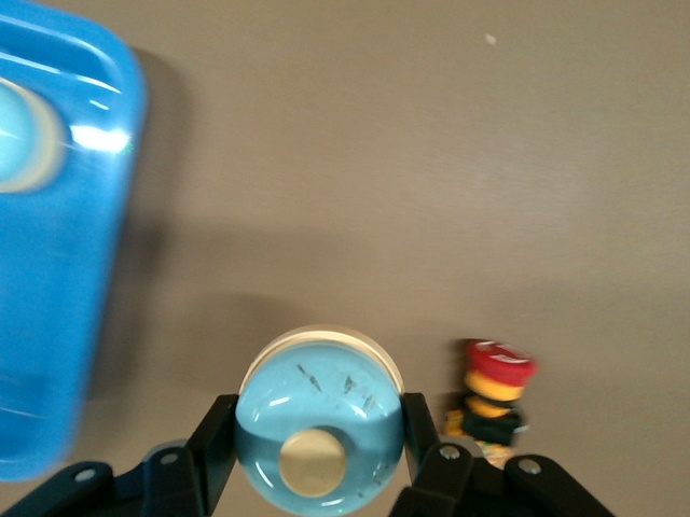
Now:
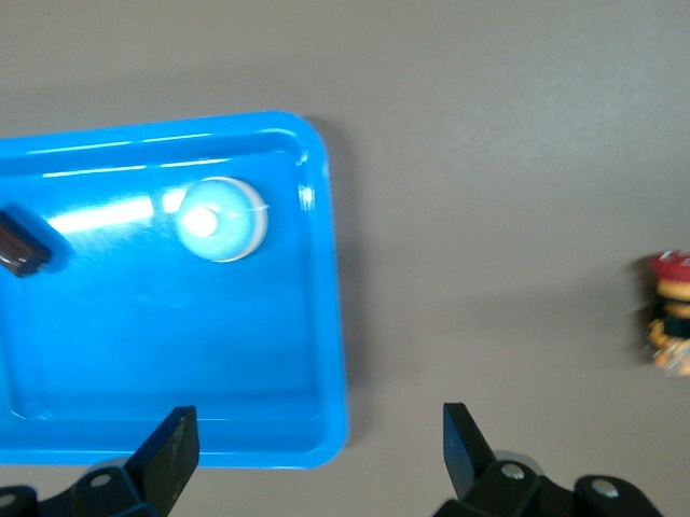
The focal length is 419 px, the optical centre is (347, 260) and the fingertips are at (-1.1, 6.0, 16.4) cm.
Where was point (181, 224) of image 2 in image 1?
out of view
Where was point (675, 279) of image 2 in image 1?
[483, 371]
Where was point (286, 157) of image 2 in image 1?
[98, 87]
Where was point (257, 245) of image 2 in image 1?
[33, 183]
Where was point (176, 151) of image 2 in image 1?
out of view
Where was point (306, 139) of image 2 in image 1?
[126, 74]
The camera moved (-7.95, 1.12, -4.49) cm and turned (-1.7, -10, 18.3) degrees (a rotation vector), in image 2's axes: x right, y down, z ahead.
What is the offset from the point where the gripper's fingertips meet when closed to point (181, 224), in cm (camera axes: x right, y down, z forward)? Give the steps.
In image 1: out of view, so can't triangulate
Estimated depth: about 28.6 cm
Right of the camera = (x - centre x) * depth / focal length = (181 - 347) * 28.6 / 419 = -11.3 cm
Down from the camera = (y - centre y) * depth / focal length = (224 - 260) * 28.6 / 419 = -2.5 cm
Offset = (right, down, depth) - fingertips = (-11.3, -2.5, 28.6) - (-1.1, 6.0, 16.4) = (-10.2, -8.5, 12.2) cm
Between the fingers? no
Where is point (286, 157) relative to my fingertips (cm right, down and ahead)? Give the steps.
In image 1: (98, 87)
Lens distortion: small
Corrected for the turn = (98, 87) rotated by (1.7, 10, -18.3) degrees = (147, 158)
Disparity in x = 147 - 286 = -139 px
Pixels from centre = 147 - 347 = -200 px
Depth = (focal length * move right - pixels from centre * move ahead) / disparity = (419 * (-7.95) - (-200) * (-4.49)) / (-139) = (-3331.05 - 898) / (-139) = -4229.05 / (-139) = 30.4 cm
Right of the camera = (x - centre x) * depth / focal length = (286 - 347) * 30.4 / 419 = -4.4 cm
Down from the camera = (y - centre y) * depth / focal length = (157 - 260) * 30.4 / 419 = -7.5 cm
Offset = (right, down, depth) - fingertips = (-4.4, -7.5, 30.4) - (-1.1, 6.0, 16.4) = (-3.3, -13.5, 14.0) cm
Between the fingers? no
